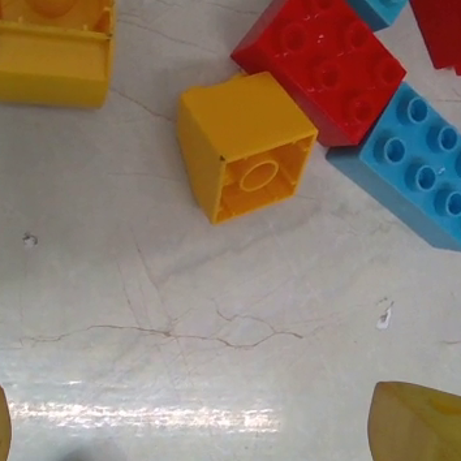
> How much jaw opening does the yellow brick @ [248, 138] require? Answer in centimeters.
Approx. 4.0cm.
> depth of the yellow brick @ [248, 138]
Answer in centimeters.
Approx. 14.3cm.
